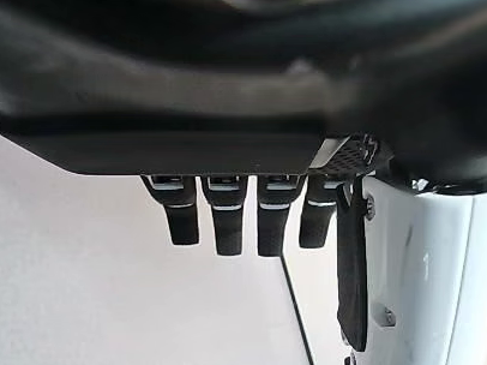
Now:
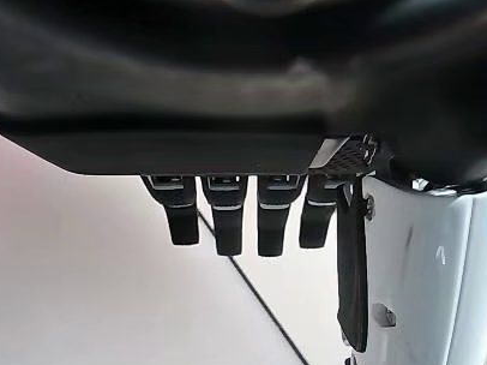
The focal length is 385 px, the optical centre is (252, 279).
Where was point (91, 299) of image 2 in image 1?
[137, 209]
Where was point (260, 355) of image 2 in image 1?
[270, 324]
